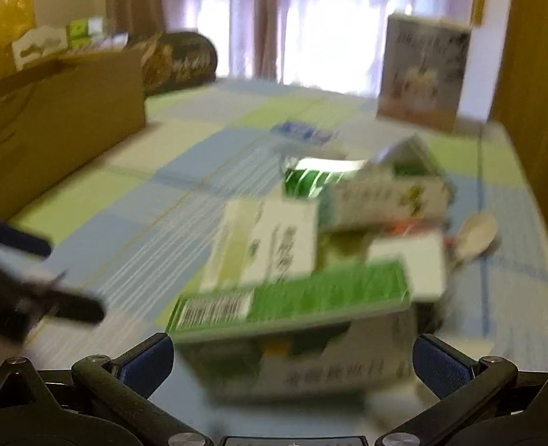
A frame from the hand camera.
**Question:** Give me the direct distance from point (258,130) to the green box near (295,301).
a. 20.8 centimetres b. 39.9 centimetres
**Answer:** b

**Question:** Give me the direct distance from point (363,372) to point (366,349).
**Answer:** 1.9 centimetres.

**Question:** Give me the direct distance from point (103,406) to point (186,369).
a. 14.4 centimetres b. 28.1 centimetres
**Answer:** a

